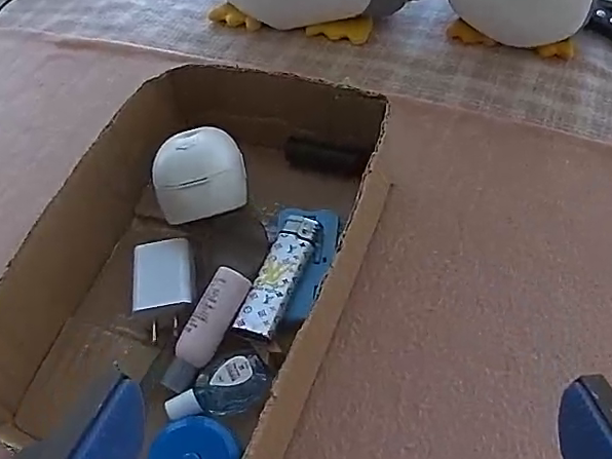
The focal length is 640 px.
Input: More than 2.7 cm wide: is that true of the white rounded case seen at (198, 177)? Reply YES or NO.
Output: YES
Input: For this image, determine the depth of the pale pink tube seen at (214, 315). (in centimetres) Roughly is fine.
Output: The depth is 32 cm.
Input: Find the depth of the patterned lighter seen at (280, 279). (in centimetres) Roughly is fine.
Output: Close to 34 cm.
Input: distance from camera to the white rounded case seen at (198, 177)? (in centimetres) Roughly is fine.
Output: Maybe 34 cm.
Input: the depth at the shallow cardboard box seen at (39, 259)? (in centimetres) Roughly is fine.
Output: It's roughly 33 cm from the lens.
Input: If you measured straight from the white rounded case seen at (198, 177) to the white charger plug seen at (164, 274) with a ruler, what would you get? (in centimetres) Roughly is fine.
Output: Around 6 cm.
